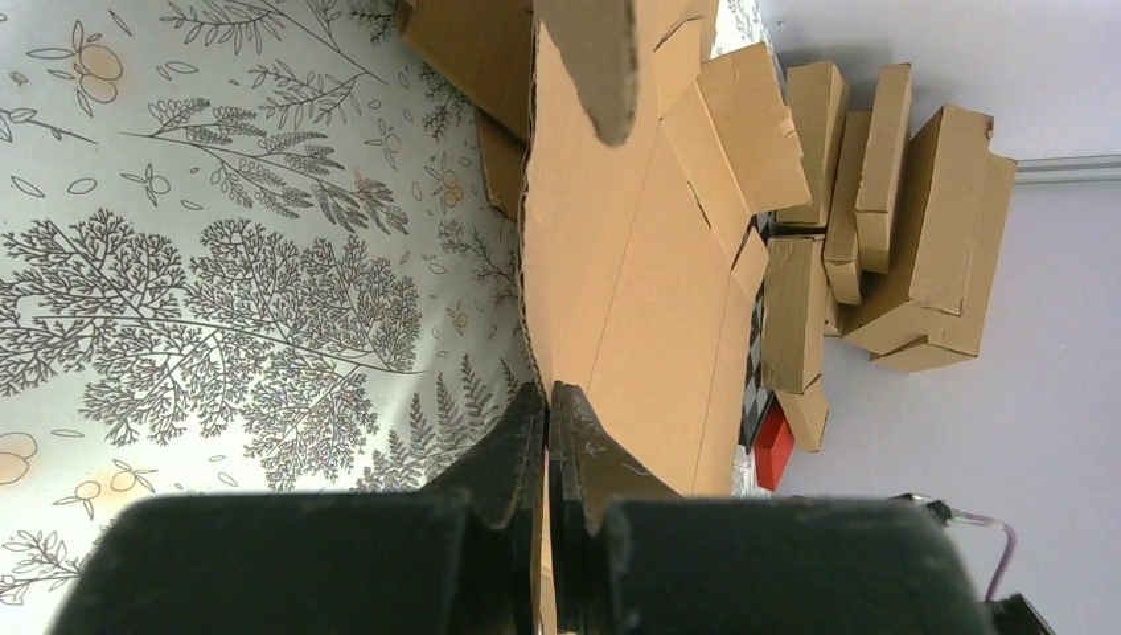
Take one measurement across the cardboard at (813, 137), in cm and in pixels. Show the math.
Physical size ~ 18.3 cm
Edges: (807, 225), (819, 61)
Apparent size = sqrt((819 - 807)**2 + (225 - 61)**2) = 164 px
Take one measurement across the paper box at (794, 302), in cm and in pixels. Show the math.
Physical size ~ 18.0 cm
Edges: (790, 392), (797, 236)
Apparent size = sqrt((797 - 790)**2 + (392 - 236)**2) = 156 px
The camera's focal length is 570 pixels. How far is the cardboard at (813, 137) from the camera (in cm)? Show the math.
Depth = focal length * physical size / apparent size = 570 * 18.3 / 164 = 63.6 cm
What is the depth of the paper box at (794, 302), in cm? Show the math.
Depth = focal length * physical size / apparent size = 570 * 18.0 / 156 = 65.8 cm
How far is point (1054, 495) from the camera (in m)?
0.71
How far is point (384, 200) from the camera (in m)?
0.25
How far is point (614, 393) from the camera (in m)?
0.36
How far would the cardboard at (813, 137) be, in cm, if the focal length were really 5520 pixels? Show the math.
Depth = focal length * physical size / apparent size = 5520 * 18.3 / 164 = 616.0 cm
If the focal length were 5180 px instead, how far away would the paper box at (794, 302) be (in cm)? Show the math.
Depth = focal length * physical size / apparent size = 5180 * 18.0 / 156 = 597.7 cm
